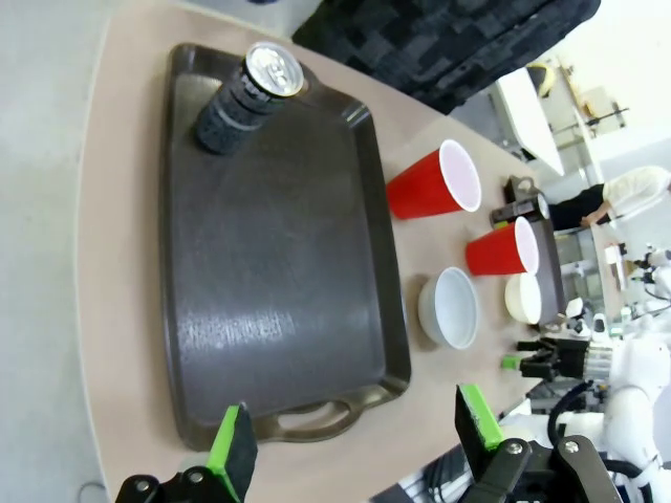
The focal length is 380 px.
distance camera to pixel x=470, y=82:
62.9 centimeters
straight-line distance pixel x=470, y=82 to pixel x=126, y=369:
70.3 centimeters
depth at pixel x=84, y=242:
26.5 centimeters
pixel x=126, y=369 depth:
27.3 centimeters
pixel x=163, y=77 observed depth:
33.7 centimeters
